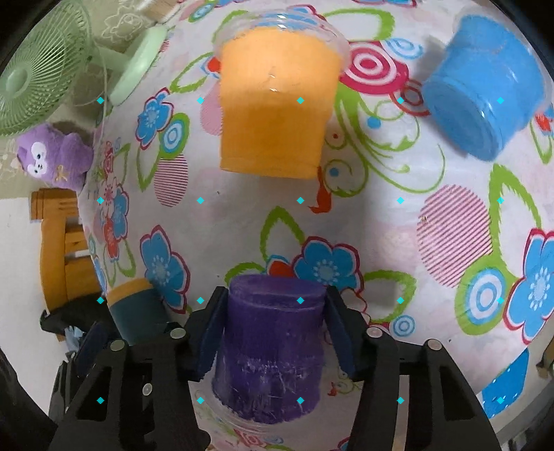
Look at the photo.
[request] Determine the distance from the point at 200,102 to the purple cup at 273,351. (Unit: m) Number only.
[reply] 0.206
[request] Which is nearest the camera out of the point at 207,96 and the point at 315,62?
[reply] point at 315,62
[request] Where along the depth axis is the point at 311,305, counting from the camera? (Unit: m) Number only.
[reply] 0.096
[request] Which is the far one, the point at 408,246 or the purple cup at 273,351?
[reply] point at 408,246
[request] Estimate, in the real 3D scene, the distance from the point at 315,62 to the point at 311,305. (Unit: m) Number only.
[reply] 0.113
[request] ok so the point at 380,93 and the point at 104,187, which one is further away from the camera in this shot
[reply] point at 104,187
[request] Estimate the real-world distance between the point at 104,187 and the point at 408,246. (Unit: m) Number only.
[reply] 0.408
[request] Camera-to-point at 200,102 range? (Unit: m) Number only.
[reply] 0.163
